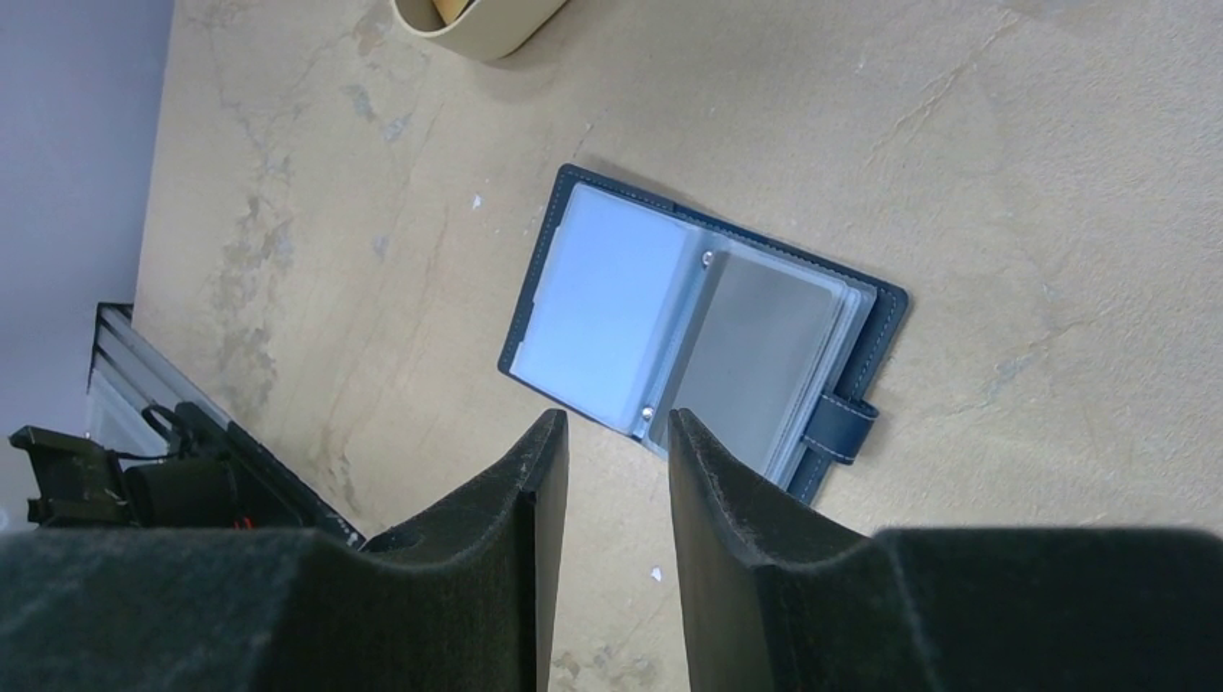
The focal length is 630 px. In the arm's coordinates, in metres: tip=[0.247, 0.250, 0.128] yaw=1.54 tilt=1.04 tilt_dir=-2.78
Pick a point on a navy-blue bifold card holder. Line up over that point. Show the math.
Navy-blue bifold card holder: pixel (681, 313)
Where the gripper would land: (768, 402)
Error right in the picture ≈ -0.038 m
Error up in the picture ≈ 0.035 m
Picture right, in the arm's axes = (cos(yaw), sin(yaw)) = (cos(1.54), sin(1.54)) = (0.031, 1.000)
Picture up, in the arm's axes = (-sin(yaw), cos(yaw)) = (-1.000, 0.031)
Move = error right * picture right + error up * picture up = -0.038 * (0.031, 1.000) + 0.035 * (-1.000, 0.031) = (-0.036, -0.037) m
Target = tip + move = (0.247, 0.250) + (-0.036, -0.037) = (0.211, 0.213) m
Distance to move = sqrt((-0.036)^2 + (-0.037)^2) = 0.052 m
Lined up before the move (within 0.02 m)? 0.052 >= 0.02, so no
